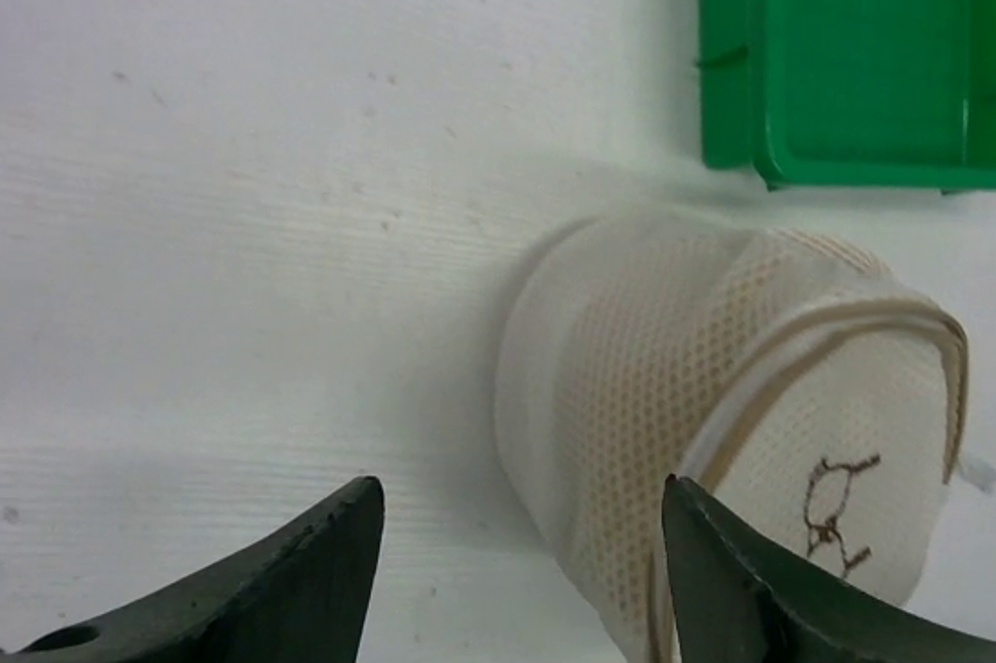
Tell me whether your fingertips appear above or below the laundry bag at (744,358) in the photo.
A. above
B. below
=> B.
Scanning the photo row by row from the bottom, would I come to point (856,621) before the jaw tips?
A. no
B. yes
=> B.
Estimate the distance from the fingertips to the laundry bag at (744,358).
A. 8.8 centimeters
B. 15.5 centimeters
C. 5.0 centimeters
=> A.
